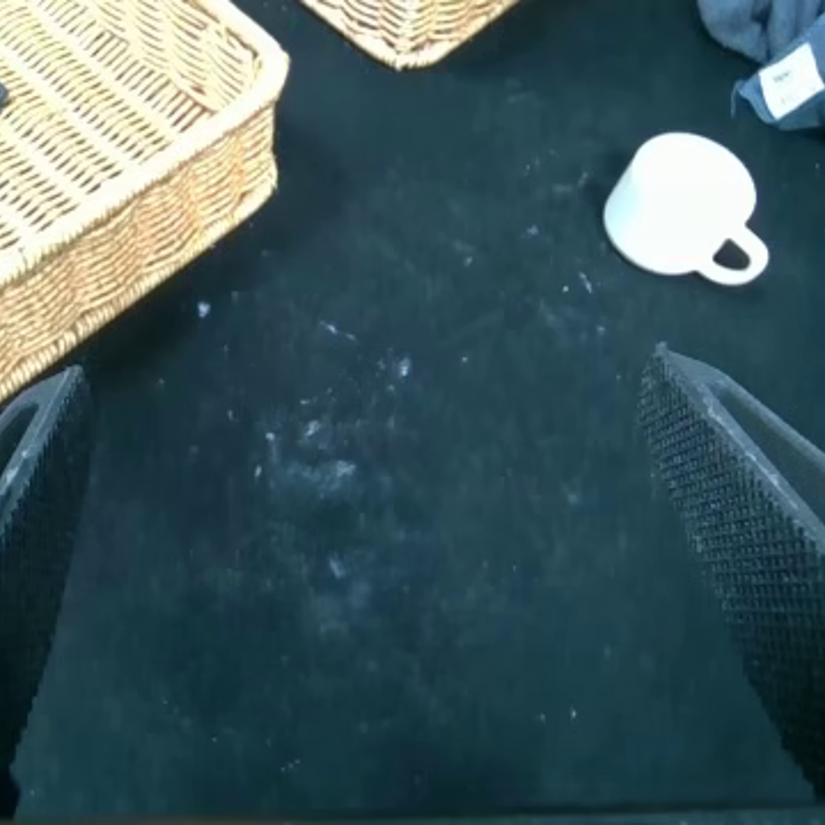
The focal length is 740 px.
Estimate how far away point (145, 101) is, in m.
0.364
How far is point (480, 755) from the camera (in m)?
0.257
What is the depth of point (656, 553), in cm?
29.3
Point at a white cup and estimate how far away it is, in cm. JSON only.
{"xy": [684, 205], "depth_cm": 32.5}
